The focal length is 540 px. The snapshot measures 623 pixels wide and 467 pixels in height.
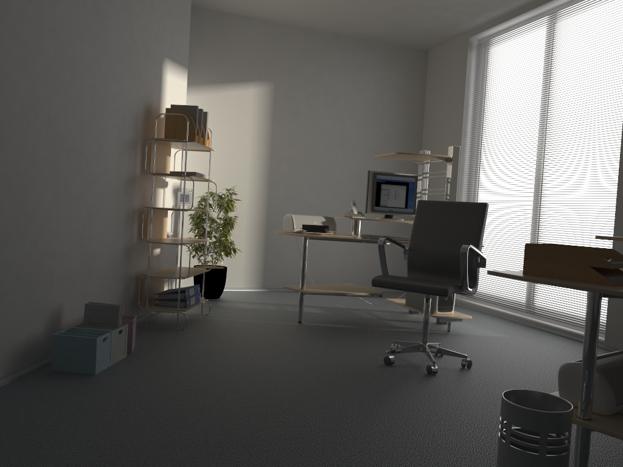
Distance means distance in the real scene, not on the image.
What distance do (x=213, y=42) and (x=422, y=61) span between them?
2.57m

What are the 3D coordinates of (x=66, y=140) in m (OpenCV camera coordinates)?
(-1.37, -0.52, 3.02)

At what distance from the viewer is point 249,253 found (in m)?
6.01

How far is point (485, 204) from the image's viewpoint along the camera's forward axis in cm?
351

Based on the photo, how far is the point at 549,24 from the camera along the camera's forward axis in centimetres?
494

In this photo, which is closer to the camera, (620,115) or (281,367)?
(281,367)

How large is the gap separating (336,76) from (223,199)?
2.04m

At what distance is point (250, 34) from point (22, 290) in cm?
407

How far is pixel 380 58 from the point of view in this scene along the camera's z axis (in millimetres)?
6440

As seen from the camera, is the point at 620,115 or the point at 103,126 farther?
the point at 620,115

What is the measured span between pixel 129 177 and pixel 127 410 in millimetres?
1947

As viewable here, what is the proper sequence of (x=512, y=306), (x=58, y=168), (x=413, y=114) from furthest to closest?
(x=413, y=114) > (x=512, y=306) > (x=58, y=168)

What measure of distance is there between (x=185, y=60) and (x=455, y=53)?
10.2 feet

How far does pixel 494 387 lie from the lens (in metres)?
3.02

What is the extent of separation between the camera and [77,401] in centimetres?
244

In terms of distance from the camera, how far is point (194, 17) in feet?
18.5

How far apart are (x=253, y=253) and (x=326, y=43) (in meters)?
2.54

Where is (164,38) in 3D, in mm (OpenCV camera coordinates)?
(-1173, -1556, 4307)

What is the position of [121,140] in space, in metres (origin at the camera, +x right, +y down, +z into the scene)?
(-1.30, -0.63, 3.69)

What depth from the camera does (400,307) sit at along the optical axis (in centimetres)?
547

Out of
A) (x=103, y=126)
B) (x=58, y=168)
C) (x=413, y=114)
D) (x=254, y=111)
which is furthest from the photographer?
(x=413, y=114)

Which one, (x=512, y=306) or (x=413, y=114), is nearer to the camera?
(x=512, y=306)

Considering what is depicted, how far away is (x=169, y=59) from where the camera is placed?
14.6ft
